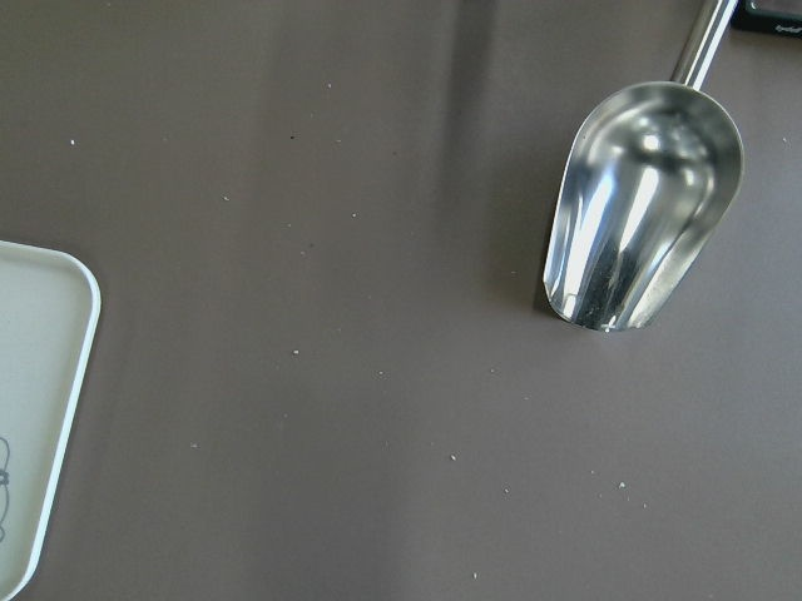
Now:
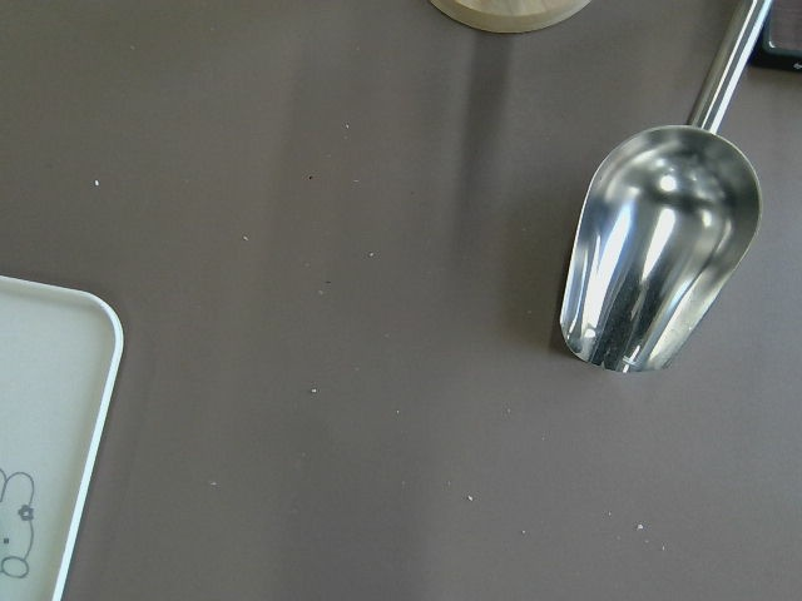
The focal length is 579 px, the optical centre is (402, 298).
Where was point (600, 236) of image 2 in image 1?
[583, 196]
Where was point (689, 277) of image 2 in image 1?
[671, 236]
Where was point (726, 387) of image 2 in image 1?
[707, 347]
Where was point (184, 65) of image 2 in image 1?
[163, 23]
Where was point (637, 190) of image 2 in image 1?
[620, 150]
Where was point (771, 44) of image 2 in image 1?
[753, 5]
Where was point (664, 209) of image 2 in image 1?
[647, 169]
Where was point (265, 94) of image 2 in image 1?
[245, 53]
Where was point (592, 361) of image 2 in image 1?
[574, 321]
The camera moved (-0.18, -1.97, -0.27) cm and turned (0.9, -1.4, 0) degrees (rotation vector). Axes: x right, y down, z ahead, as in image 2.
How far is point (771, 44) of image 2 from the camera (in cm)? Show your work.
Match in image 1: (753, 5)
Lens distortion: small
Without the rotation = (753, 5) rotated by (-0.9, 1.4, 0) degrees = (770, 12)
Disparity in y = 12 - 44 = -32 px
Pixels from centre = 12 - 298 = -286 px
Depth = (focal length * move down - pixels from centre * move ahead) / disparity = (579 * (-1.97) - (-286) * (-0.27)) / (-32) = (-1140.63 - 77.22) / (-32) = -1217.85 / (-32) = 38.1 cm
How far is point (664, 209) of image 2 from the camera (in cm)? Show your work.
Match in image 1: (647, 169)
Lens distortion: small
Without the rotation = (647, 169) rotated by (-0.9, 1.4, 0) degrees = (663, 177)
Disparity in y = 177 - 209 = -32 px
Pixels from centre = 177 - 298 = -121 px
Depth = (focal length * move down - pixels from centre * move ahead) / disparity = (579 * (-1.97) - (-121) * (-0.27)) / (-32) = (-1140.63 - 32.67) / (-32) = -1173.3 / (-32) = 36.7 cm
